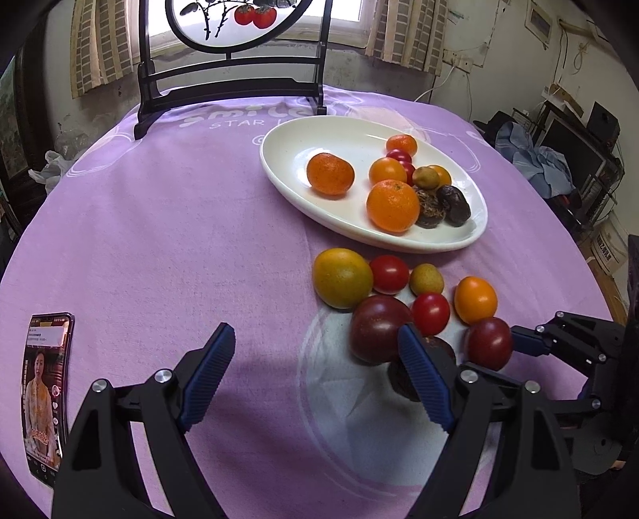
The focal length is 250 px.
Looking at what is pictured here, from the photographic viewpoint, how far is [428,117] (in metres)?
0.44

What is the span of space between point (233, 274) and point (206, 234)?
49 millimetres

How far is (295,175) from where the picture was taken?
24.0 cm

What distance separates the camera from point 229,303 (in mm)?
156

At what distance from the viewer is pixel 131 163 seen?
0.809 feet

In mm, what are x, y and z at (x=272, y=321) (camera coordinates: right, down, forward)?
(-28, 38, 153)

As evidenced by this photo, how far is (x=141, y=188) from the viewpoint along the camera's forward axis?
0.715 feet

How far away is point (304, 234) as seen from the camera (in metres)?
0.20

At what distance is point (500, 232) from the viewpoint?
0.788 feet

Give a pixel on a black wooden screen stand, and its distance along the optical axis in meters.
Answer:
[232,92], 0.360 meters

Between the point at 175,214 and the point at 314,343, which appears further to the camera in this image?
the point at 175,214

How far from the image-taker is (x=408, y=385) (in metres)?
0.12

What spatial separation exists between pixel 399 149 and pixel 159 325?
0.30m

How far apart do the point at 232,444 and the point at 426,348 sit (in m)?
0.11

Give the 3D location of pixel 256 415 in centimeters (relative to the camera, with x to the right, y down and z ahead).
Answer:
(-3.3, 8.5, 11.6)

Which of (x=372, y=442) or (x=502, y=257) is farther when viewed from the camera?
(x=502, y=257)

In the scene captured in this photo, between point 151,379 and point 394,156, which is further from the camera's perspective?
point 394,156

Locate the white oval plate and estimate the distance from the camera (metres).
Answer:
[287,159], 0.251 metres

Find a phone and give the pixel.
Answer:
(46, 391)

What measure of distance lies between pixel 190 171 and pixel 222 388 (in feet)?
0.76
